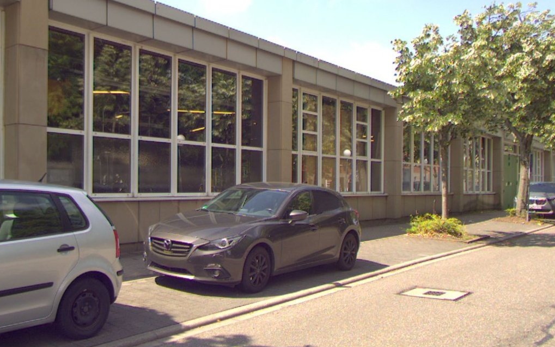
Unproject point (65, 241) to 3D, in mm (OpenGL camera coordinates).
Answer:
(-1966, -605, -4730)

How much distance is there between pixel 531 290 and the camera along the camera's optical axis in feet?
26.5

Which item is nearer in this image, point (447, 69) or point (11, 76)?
point (11, 76)

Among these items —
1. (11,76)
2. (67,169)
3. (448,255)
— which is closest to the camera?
(11,76)

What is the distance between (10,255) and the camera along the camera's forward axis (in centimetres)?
421

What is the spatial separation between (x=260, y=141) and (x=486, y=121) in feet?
21.7

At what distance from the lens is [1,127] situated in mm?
8294

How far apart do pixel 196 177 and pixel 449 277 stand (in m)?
7.14

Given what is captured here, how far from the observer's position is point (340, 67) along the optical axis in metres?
17.2

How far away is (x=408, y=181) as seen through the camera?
23.5 m

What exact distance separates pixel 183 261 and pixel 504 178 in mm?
34082

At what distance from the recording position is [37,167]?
8.39 m

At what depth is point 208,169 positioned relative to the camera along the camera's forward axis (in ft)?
41.9

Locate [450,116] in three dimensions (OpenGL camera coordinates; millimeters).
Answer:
(4201, 1354, -14178)

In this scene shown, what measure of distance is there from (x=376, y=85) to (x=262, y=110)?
246 inches

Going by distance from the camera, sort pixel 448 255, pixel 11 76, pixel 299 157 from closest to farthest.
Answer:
pixel 11 76, pixel 448 255, pixel 299 157

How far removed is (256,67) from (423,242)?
5.95 metres

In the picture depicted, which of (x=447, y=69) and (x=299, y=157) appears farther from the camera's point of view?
(x=299, y=157)

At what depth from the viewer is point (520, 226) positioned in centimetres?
1942

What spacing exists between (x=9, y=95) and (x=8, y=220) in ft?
11.6

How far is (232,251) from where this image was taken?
6.91 m

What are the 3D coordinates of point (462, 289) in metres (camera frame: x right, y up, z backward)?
(2.55, -1.57, -8.01)

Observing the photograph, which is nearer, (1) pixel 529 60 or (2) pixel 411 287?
(2) pixel 411 287
